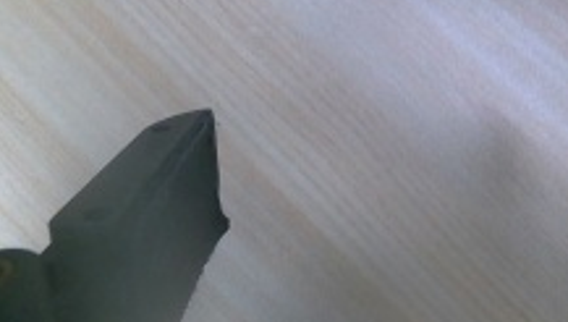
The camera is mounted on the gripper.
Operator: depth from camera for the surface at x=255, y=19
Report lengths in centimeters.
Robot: 14 centimeters
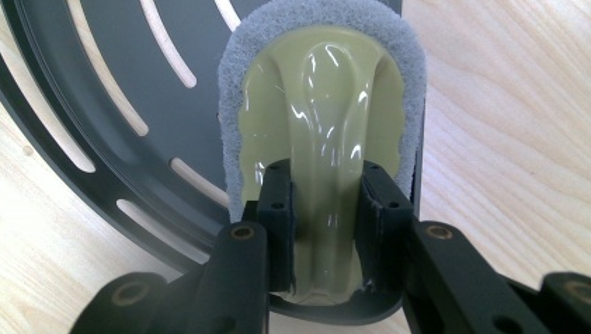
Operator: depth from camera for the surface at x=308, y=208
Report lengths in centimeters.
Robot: 9 centimeters
